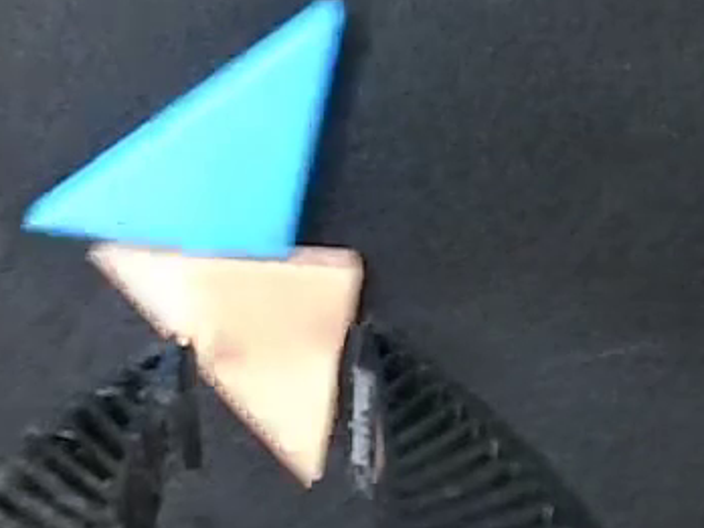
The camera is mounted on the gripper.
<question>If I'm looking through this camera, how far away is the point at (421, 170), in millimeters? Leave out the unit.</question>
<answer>128</answer>
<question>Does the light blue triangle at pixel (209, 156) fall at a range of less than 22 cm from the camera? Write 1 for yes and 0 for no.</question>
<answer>1</answer>
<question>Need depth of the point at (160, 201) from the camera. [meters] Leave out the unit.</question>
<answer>0.117</answer>
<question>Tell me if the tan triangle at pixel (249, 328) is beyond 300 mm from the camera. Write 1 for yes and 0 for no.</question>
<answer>0</answer>
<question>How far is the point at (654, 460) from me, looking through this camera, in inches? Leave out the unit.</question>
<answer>5.9</answer>
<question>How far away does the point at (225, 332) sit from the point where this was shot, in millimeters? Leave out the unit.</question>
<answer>130</answer>
